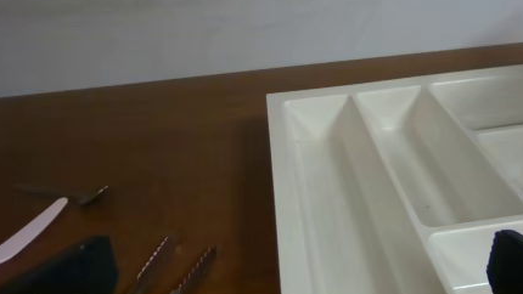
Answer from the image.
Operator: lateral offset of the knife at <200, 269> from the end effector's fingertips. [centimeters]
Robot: Left: 8.0 cm.
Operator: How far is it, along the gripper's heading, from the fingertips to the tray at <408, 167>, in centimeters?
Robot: Around 25.7 cm.
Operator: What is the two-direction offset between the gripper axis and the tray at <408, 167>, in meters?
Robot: Right: 0.101 m, then down: 0.146 m.
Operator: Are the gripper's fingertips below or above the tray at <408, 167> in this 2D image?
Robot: Below.
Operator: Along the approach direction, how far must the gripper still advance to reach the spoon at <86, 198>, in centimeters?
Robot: Around 23.4 cm.
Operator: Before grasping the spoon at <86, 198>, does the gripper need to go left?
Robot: Yes.
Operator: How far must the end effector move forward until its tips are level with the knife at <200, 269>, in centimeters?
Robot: Around 14.6 cm.
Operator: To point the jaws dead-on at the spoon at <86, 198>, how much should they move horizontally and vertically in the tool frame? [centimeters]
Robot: Left: 21.1 cm, then down: 16.8 cm.
